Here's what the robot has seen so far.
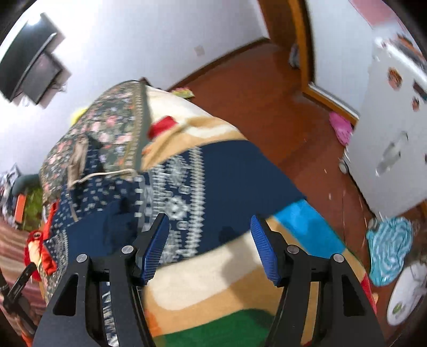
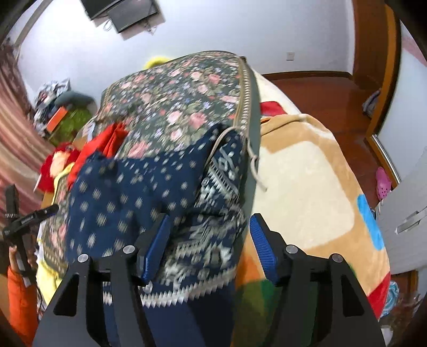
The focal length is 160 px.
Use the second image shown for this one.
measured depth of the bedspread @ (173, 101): 44 centimeters.
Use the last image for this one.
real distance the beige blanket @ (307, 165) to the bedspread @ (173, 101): 39 centimeters.
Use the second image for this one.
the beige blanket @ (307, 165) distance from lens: 24 centimeters.
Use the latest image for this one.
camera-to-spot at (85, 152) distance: 50 centimeters.
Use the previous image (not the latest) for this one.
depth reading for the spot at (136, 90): 55 centimeters.
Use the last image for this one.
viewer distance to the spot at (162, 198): 24 centimeters.
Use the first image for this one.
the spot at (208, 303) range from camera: 14 centimeters.
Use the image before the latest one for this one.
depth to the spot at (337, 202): 54 centimeters.
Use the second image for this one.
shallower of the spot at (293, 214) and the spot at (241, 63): The spot at (293, 214).
